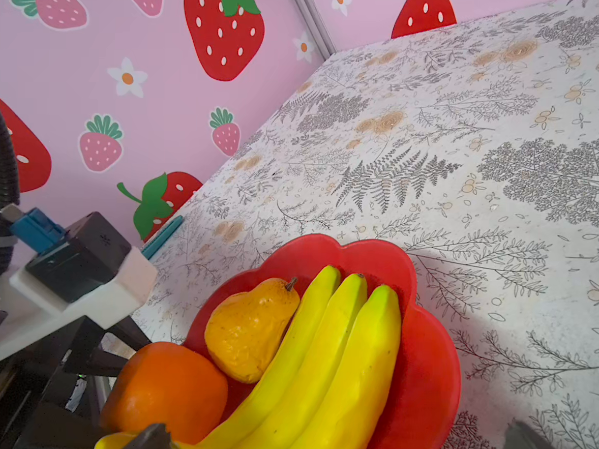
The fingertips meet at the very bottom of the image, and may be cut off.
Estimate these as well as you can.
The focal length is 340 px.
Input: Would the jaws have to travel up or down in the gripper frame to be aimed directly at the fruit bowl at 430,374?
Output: down
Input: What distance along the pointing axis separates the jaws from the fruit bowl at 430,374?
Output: roughly 7.7 cm
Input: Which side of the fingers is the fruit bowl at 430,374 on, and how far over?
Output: right 5.0 cm
